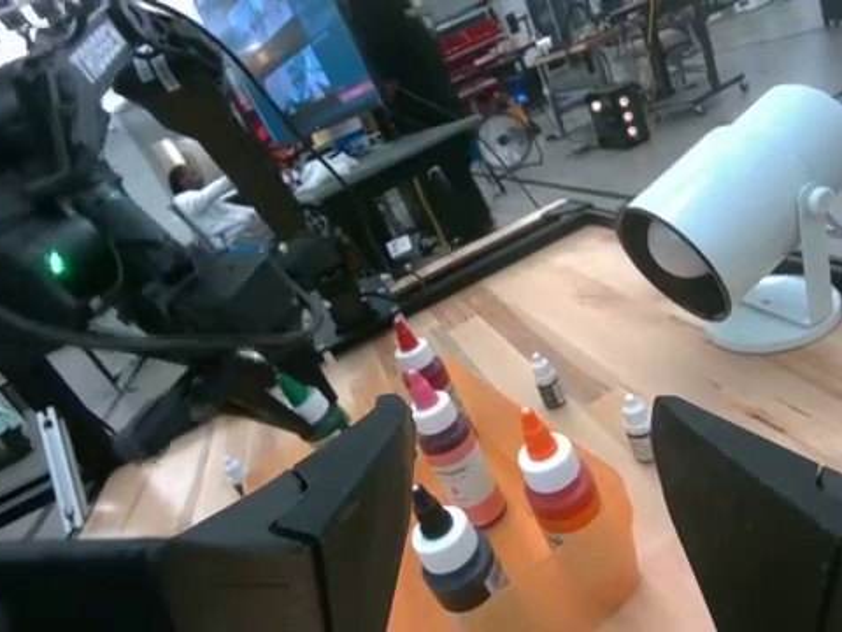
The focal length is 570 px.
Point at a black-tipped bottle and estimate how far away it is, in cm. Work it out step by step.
Pixel: (462, 569)
Endpoints: (420, 559), (475, 531)
Size in the image = √((475 - 420)² + (559 - 531)²) = 62 px
True size ≈ 2.7 cm
Depth = focal length × true size / size in the image = 570 × 2.7 / 62 = 24.8 cm
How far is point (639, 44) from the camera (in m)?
4.112
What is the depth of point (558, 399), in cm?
47.3
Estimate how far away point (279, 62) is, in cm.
129.5
